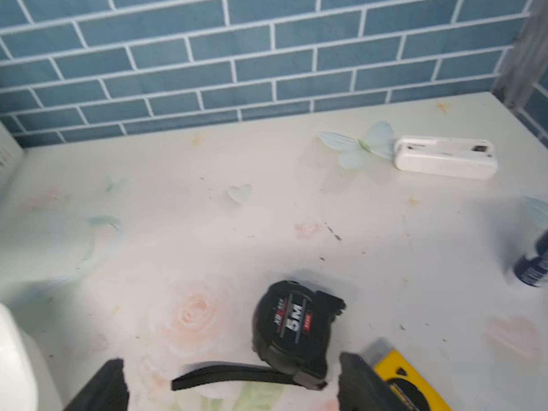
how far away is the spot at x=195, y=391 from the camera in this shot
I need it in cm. 26.9 cm.
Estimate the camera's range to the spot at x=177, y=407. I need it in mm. 260 mm.
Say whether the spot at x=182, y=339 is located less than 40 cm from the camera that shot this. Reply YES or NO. YES.
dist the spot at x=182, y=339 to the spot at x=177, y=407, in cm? 5.3 cm.
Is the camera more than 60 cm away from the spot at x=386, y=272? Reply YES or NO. NO.
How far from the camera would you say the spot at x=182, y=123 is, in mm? 532 mm.
